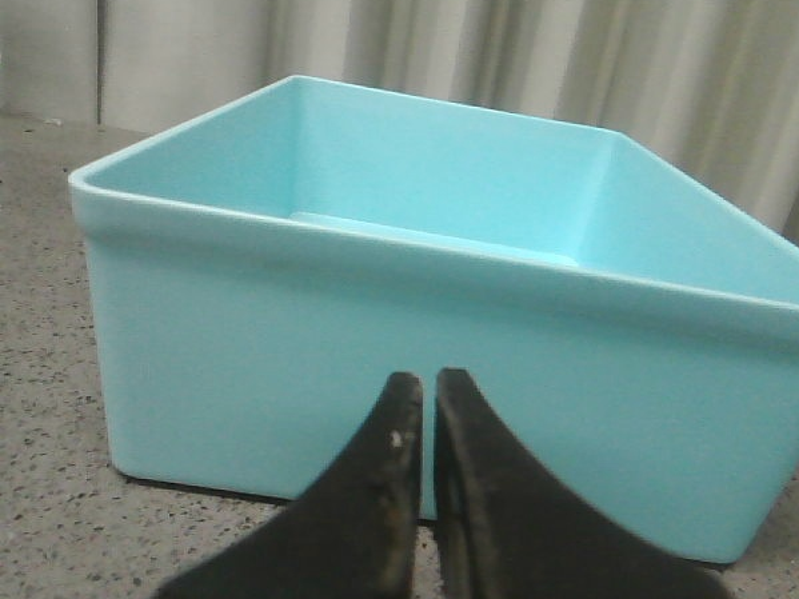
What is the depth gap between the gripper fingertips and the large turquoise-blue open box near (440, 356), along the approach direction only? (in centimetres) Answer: 7.9 centimetres
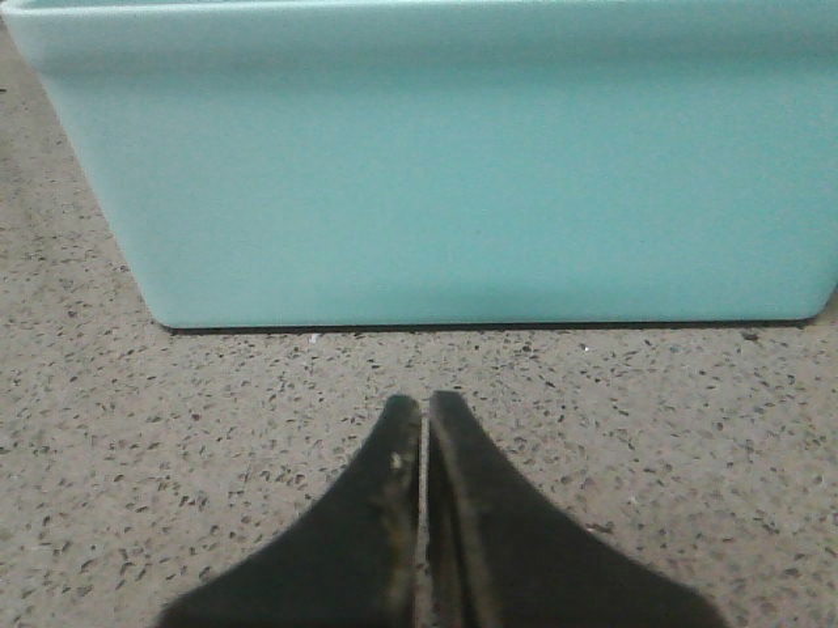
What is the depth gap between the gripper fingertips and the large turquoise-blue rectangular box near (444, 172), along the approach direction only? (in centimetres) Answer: 8.0 centimetres
